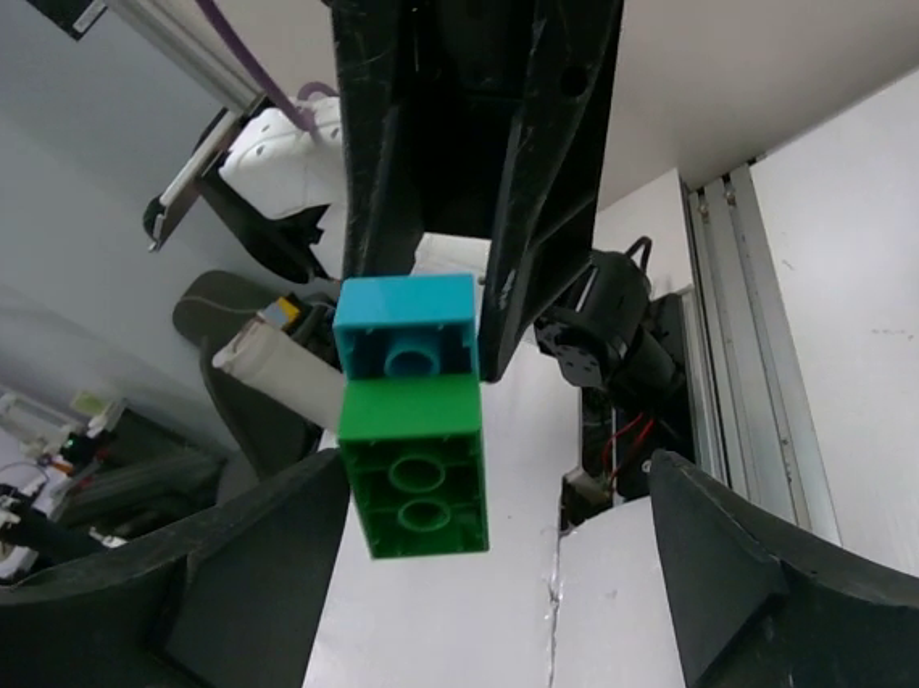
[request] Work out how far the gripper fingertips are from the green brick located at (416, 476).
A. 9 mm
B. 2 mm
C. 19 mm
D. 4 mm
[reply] C
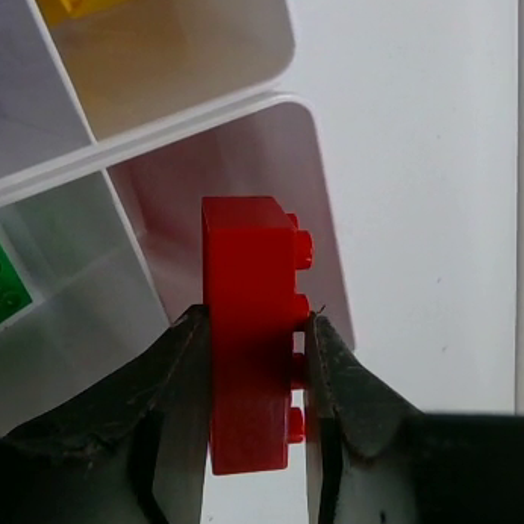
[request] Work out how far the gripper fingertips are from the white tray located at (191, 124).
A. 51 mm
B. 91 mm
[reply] A
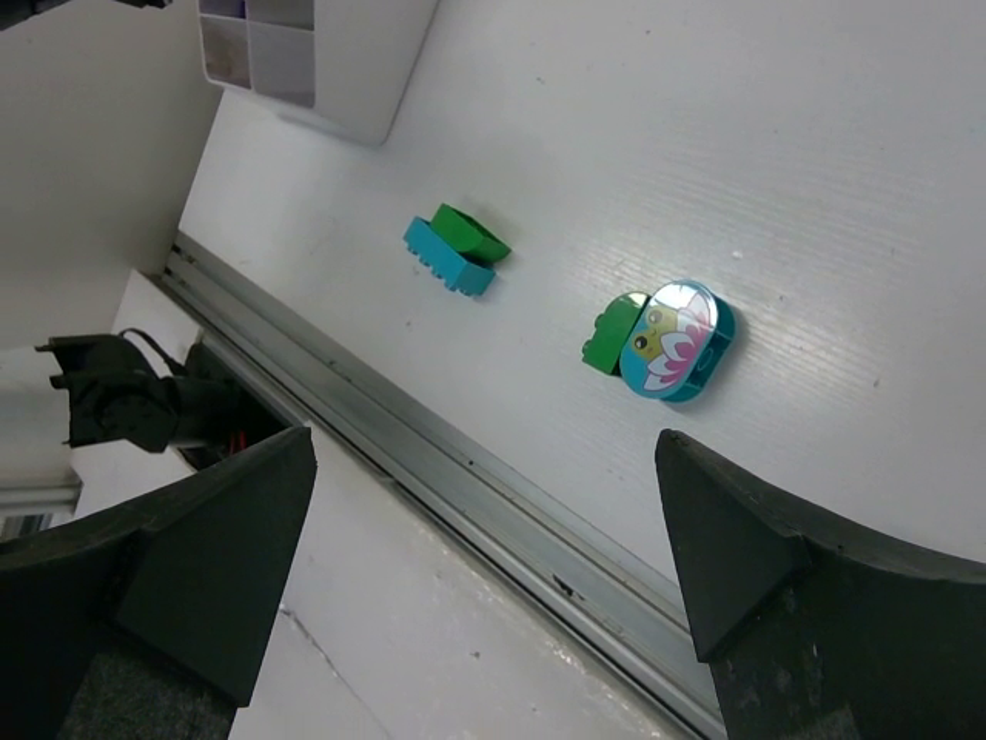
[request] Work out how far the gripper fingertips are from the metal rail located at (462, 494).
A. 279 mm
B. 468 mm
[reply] A
